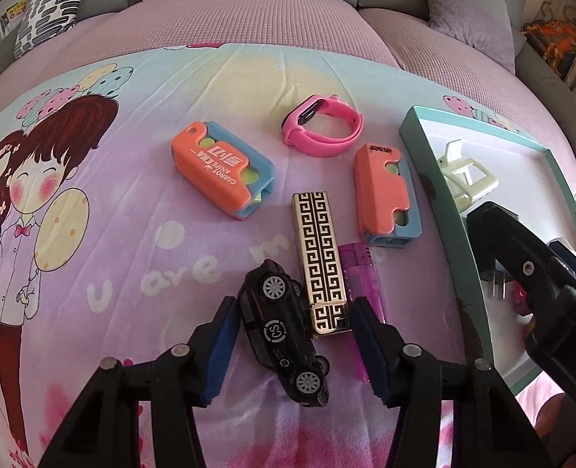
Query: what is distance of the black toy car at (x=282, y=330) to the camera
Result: Roughly 10.2 centimeters from the viewpoint.
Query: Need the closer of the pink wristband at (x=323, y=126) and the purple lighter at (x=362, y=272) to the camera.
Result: The purple lighter, I think.
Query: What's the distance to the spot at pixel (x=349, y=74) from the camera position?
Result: Around 22.7 centimeters.
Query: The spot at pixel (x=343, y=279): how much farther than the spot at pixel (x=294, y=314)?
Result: I'd say 2.5 centimeters.
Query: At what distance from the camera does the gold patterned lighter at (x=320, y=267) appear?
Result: I'd estimate 12.9 centimeters.
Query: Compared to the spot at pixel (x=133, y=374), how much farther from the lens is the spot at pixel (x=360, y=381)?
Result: Estimated 5.1 centimeters.
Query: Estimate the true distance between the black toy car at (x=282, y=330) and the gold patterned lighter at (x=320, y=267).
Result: I get 4.1 centimeters.
